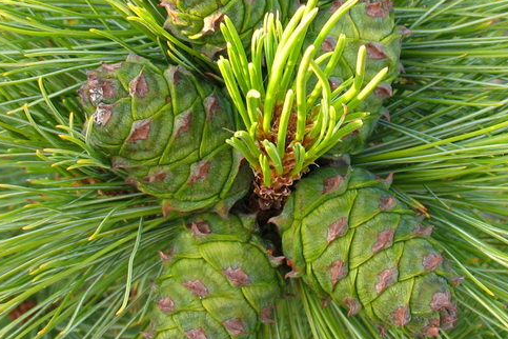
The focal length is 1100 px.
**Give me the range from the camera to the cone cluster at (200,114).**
33.3 cm

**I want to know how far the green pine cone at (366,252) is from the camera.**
32.4 cm

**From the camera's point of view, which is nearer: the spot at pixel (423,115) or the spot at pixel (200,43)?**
the spot at pixel (200,43)

